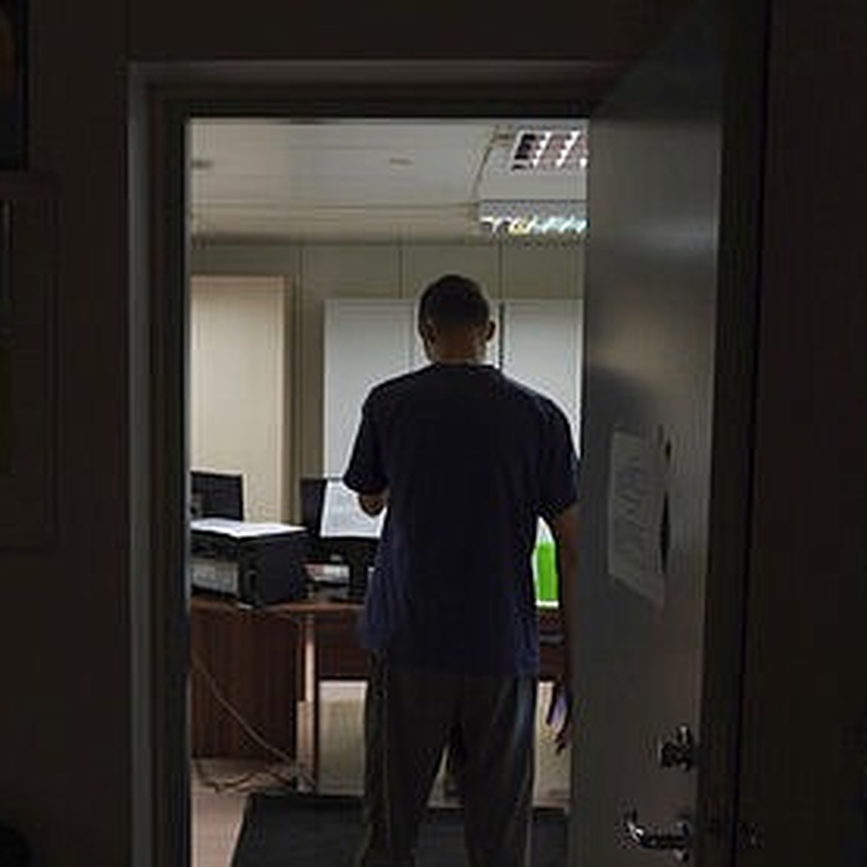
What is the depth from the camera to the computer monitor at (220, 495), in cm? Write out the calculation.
Opposite edges: (190, 495), (244, 495)
Physical size across the view ≈ 19.5 cm
Size in the image = 244 − 190 = 54 px
Focal length ≈ 1310 px
Distance = focal length × physical size / size in the image = 1310 × 19.5 / 54 = 473.1 cm
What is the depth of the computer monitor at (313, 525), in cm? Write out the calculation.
Opposite edges: (313, 477), (314, 563)
Physical size across the view ≈ 31.2 cm
Size in the image = √((314 − 313)² + (563 − 477)²) = 86 px
Distance = focal length × physical size / size in the image = 1310 × 31.2 / 86 = 475.3 cm
